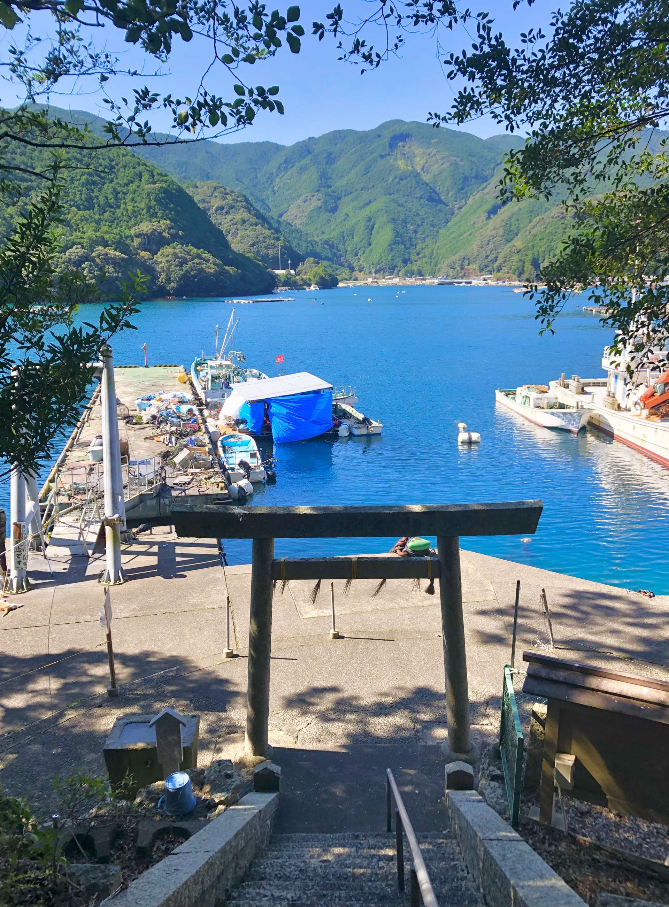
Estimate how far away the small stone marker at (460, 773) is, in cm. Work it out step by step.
Opposite edges: (459, 760), (459, 790)
Real size parallel to the image plane ≈ 28.1 cm
Size in the image = 790 − 760 = 30 px
Focal length ≈ 630 px
Distance from the camera = focal length × real size / size in the image = 630 × 28.1 / 30 = 590.1 cm
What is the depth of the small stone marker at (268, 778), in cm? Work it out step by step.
Opposite edges: (267, 760), (267, 792)
Real size parallel to the image plane ≈ 31.9 cm
Size in the image = 792 − 760 = 32 px
Distance from the camera = focal length × real size / size in the image = 630 × 31.9 / 32 = 628.0 cm
